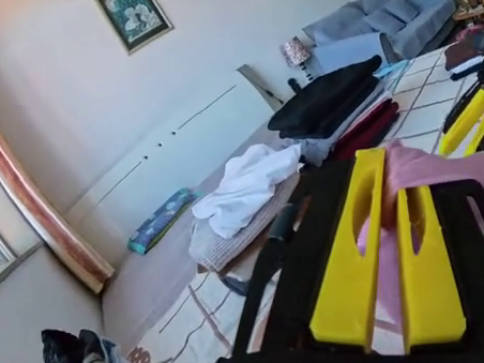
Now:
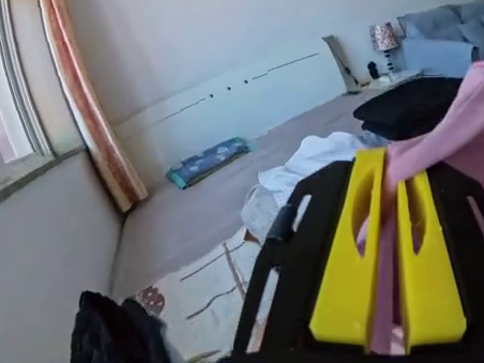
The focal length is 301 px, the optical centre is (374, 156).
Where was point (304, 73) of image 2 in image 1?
[228, 108]
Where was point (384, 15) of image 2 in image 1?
[290, 31]
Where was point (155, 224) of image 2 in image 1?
[127, 294]
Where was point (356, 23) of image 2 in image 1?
[265, 46]
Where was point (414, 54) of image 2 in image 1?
[327, 58]
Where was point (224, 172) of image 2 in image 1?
[178, 225]
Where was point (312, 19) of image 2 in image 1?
[222, 56]
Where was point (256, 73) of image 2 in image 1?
[182, 122]
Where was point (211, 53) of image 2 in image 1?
[134, 115]
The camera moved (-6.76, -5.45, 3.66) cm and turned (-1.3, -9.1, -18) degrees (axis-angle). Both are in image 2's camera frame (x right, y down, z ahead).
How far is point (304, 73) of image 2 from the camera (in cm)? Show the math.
Same point in image 1: (228, 108)
Lens distortion: too large to triangulate
Depth ≈ 246.0 cm
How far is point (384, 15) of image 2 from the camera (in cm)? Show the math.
Same point in image 1: (290, 31)
Lens distortion: too large to triangulate
Depth ≈ 289.7 cm
